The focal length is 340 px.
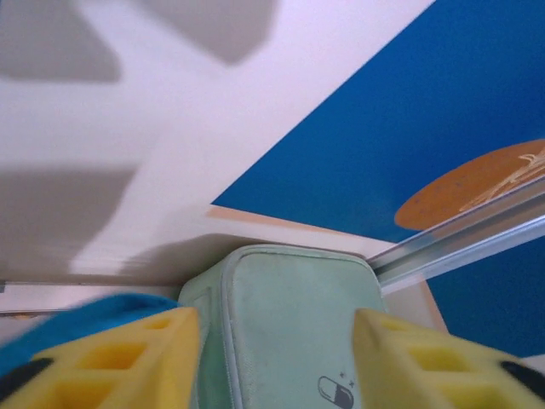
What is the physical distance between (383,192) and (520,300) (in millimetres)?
199

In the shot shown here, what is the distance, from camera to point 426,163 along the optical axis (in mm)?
236

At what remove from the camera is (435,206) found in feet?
1.027

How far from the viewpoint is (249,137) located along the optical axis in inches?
6.84

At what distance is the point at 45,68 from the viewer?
118 mm

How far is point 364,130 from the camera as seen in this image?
0.622 ft

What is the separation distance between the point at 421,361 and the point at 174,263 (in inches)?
9.94

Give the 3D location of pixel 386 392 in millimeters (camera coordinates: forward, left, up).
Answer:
(69, -24, -39)

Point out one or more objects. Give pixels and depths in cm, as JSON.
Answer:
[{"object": "mint-green case", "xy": [289, 325], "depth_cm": 27.9}]

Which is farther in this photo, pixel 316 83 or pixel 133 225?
pixel 133 225

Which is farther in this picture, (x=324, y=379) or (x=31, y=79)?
(x=324, y=379)

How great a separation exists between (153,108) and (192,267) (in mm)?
197

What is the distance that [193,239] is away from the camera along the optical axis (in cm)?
26.4

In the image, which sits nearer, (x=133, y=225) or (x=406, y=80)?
(x=406, y=80)

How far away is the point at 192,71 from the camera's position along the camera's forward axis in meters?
0.132

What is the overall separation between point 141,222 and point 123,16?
0.143m

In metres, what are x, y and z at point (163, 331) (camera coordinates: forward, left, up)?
(0.076, 0.024, -0.029)

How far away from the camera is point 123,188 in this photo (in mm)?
188
